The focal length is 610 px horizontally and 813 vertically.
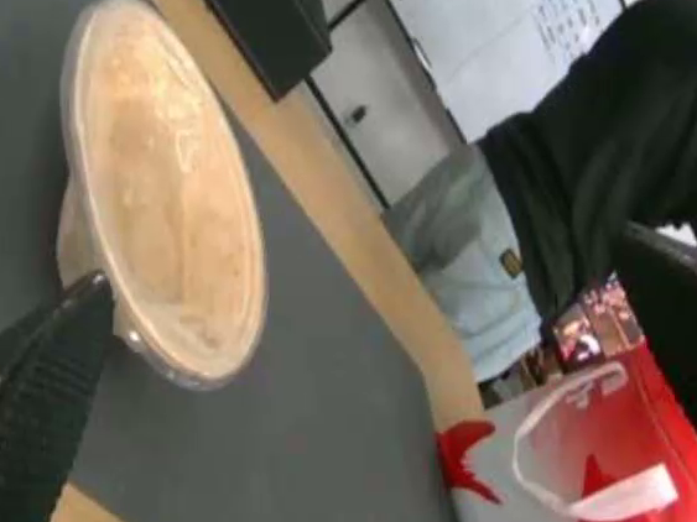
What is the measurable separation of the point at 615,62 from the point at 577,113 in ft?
0.355

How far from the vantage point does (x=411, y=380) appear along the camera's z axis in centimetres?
81.5

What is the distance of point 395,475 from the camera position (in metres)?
0.625

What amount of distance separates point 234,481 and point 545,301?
1.069 m

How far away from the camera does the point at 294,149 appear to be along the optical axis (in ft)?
2.520

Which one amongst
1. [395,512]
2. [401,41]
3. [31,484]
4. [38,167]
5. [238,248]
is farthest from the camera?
[401,41]

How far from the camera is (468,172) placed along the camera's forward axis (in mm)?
1353

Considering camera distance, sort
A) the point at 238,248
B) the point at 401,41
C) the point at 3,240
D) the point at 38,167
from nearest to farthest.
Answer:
1. the point at 3,240
2. the point at 38,167
3. the point at 238,248
4. the point at 401,41

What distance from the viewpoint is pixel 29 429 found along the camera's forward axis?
0.278 ft

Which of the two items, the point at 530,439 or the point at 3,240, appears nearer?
the point at 3,240

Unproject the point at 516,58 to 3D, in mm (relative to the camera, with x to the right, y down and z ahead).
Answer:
(812, -741, 2955)

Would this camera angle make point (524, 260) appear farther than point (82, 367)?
Yes

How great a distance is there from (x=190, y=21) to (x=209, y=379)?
421 millimetres

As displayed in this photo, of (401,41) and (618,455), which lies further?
(401,41)

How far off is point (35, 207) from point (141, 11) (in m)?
0.115

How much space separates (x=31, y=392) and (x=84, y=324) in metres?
0.018

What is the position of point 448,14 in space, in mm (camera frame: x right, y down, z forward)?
(469, -880, 2848)

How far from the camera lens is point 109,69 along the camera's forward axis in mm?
333

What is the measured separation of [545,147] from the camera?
127.3cm

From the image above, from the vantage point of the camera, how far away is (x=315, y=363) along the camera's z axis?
55.4 centimetres

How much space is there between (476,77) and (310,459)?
2719 millimetres

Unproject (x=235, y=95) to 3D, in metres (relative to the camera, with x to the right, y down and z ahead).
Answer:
(-0.126, -0.137, 0.652)

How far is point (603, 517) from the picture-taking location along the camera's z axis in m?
0.592
